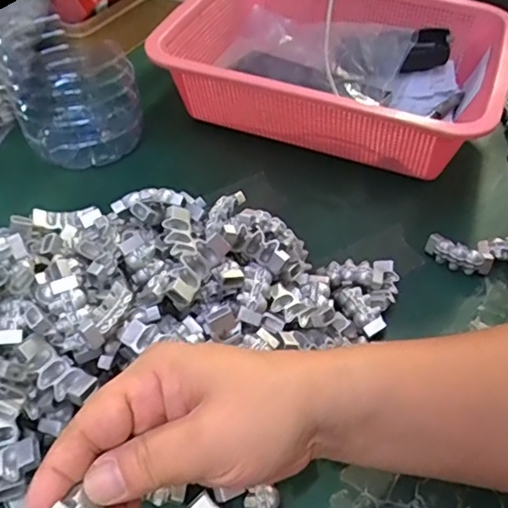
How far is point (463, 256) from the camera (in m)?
0.407
